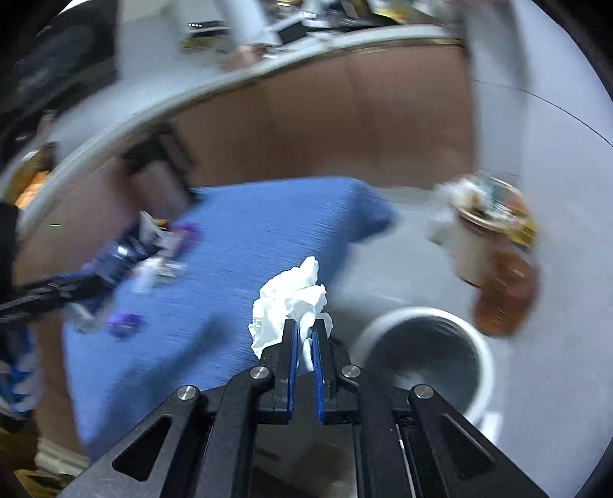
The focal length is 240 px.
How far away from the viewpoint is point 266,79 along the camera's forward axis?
0.835 m

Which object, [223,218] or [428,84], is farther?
[428,84]

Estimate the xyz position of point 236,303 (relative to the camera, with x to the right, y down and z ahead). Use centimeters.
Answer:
(-7.3, 4.1, 25.2)

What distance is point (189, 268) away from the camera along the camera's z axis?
1.111 feet

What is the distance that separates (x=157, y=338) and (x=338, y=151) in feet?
3.398

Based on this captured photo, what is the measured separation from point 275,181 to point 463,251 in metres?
0.574

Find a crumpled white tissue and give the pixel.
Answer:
[290, 302]

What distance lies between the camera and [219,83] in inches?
27.14

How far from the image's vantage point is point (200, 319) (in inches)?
9.88

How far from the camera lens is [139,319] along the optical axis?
0.292 m

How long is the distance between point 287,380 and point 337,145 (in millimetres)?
1089

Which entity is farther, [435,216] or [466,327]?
[435,216]

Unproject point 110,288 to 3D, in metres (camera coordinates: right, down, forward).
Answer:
(-0.423, 0.049, 0.389)

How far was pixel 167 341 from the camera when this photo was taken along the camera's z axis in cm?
24.3

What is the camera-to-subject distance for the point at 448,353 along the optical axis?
38.5 centimetres

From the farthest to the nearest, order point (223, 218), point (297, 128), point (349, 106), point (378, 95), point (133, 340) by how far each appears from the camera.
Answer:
point (297, 128) > point (349, 106) > point (378, 95) > point (223, 218) > point (133, 340)

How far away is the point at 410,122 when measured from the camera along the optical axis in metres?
0.729

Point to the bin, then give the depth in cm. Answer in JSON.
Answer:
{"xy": [425, 352], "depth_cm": 43.6}

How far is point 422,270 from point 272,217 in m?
0.619
